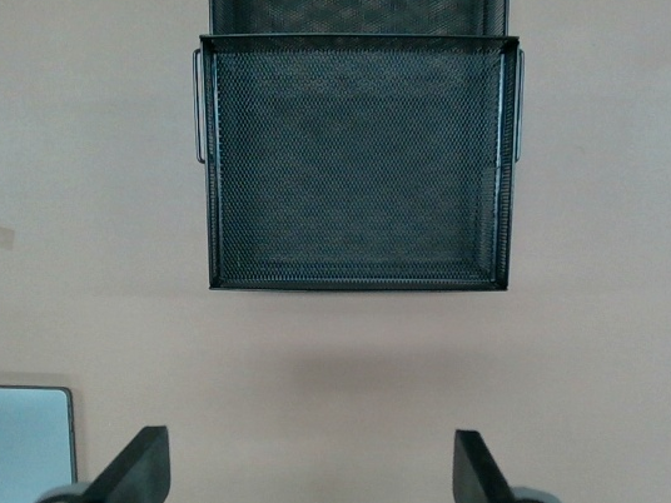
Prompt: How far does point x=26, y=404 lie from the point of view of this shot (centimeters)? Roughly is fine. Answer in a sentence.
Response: It's about 57 centimetres away.

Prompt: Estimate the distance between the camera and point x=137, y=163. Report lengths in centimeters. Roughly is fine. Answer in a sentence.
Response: I'd estimate 54 centimetres.

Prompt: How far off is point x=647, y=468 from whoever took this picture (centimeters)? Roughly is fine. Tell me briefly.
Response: Roughly 57 centimetres.

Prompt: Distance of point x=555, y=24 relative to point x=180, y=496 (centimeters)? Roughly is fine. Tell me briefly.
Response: Around 69 centimetres, point to point.

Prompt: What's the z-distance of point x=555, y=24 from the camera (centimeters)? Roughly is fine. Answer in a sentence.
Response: The depth is 52 centimetres.

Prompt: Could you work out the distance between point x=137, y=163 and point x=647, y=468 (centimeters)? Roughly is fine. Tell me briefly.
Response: Close to 70 centimetres.

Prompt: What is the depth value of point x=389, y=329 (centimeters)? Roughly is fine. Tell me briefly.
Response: Close to 56 centimetres.

